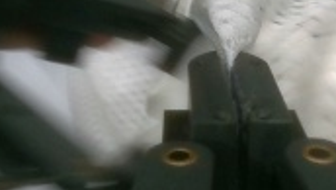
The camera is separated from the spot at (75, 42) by 6 inches.
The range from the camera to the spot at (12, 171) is 3 inches.
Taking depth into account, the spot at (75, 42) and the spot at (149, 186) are 3 inches apart.
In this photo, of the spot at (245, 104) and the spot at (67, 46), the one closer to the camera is the spot at (245, 104).
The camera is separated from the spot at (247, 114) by 4 inches.
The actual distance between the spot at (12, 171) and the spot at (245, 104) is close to 2 inches.
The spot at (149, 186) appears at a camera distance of 3 inches.
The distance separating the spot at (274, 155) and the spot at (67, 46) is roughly 3 inches.
